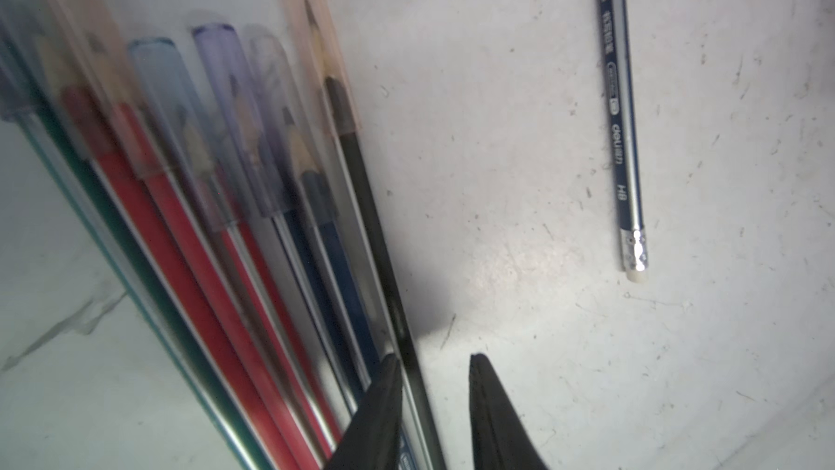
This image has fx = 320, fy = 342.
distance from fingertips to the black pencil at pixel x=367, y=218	4.9 centimeters.
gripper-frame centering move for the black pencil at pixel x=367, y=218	2.3 centimeters left; 3.7 centimeters up.
